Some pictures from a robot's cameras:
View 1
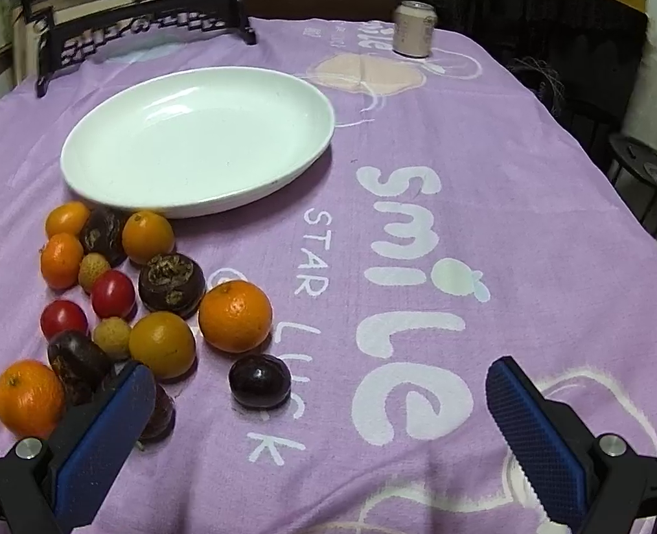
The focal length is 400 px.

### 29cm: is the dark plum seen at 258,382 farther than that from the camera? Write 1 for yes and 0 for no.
0

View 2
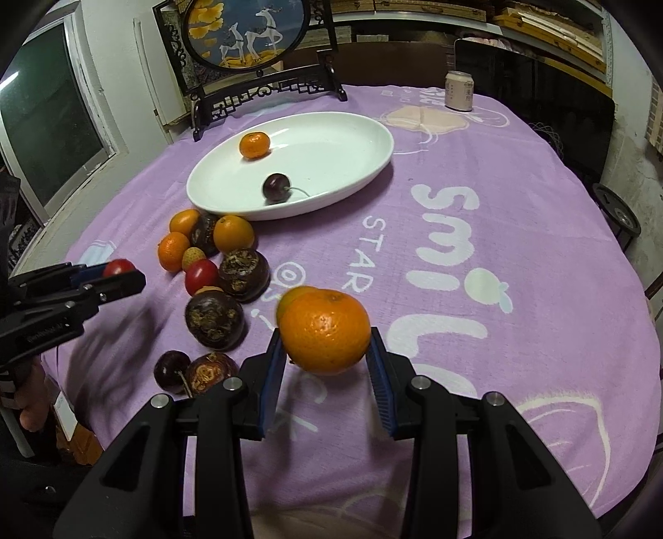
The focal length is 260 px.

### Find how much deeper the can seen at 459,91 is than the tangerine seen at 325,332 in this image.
About 28.9cm.

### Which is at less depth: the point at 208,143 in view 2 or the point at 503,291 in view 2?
The point at 503,291 in view 2 is closer to the camera.

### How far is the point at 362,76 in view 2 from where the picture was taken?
That's 96.0cm.

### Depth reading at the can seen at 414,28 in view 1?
It's about 54.0cm away.

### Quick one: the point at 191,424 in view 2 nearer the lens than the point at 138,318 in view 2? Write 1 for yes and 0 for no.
1

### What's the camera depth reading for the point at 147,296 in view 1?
Approximately 21.9cm.

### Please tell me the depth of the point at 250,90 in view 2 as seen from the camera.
Maybe 51.0cm.

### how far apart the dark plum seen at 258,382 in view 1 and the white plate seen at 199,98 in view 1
I'd say 34.9cm.

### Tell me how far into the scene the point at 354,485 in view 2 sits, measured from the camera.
Somewhere near 9.7cm.

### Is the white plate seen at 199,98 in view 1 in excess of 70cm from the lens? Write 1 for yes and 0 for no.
0

